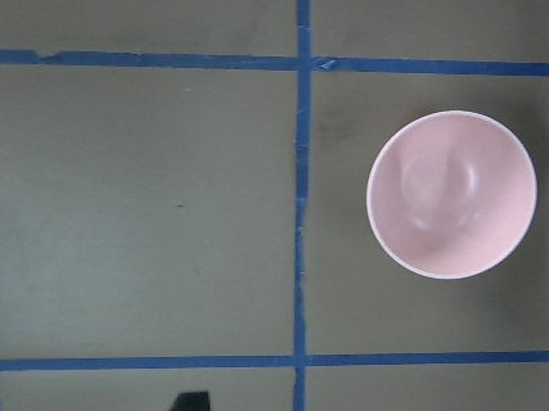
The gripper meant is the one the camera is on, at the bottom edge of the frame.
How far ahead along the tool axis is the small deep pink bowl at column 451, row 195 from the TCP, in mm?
~308 millimetres

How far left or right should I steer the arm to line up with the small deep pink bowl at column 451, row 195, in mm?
right: 69 millimetres

